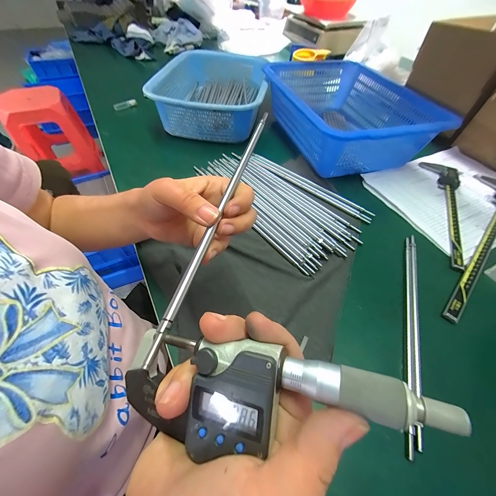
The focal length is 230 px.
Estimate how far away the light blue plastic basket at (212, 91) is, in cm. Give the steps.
Opposite edges: (142, 90), (266, 90)
True size ≈ 30.8 cm
Size in pixels = 266 - 142 = 124 px
Distance from the camera = focal length * true size / size in pixels = 230 * 30.8 / 124 = 57.1 cm
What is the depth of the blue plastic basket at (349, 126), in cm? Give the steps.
Opposite edges: (280, 126), (460, 117)
True size ≈ 40.4 cm
Size in pixels = sqrt((460 - 280)^2 + (126 - 117)^2) = 180 px
Distance from the camera = focal length * true size / size in pixels = 230 * 40.4 / 180 = 51.6 cm
